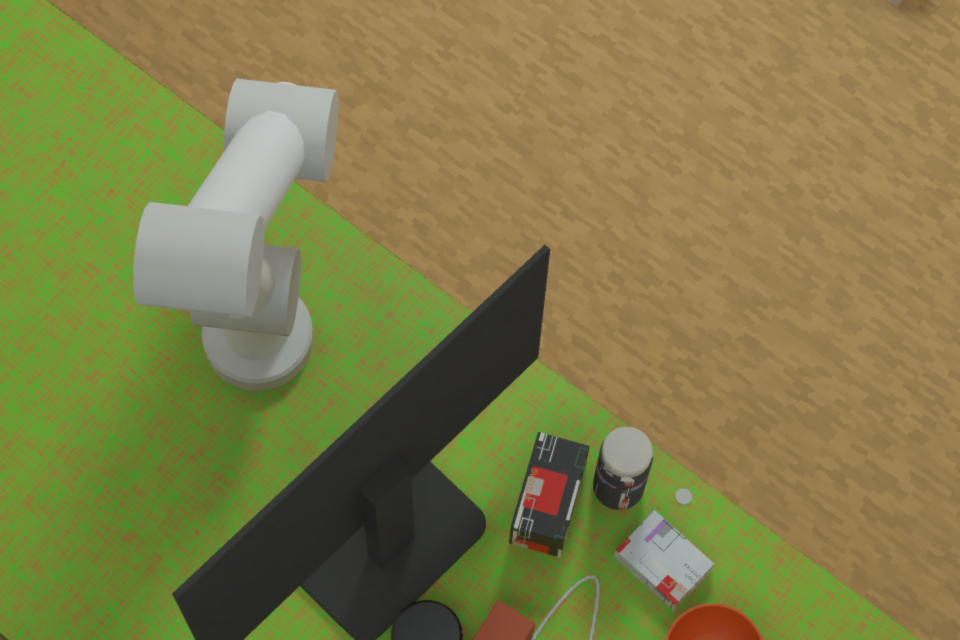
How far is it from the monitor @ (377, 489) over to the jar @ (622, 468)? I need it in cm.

32 cm

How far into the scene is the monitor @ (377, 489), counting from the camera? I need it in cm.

228 cm

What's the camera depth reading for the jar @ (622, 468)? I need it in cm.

244 cm

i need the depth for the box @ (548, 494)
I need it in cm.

250 cm

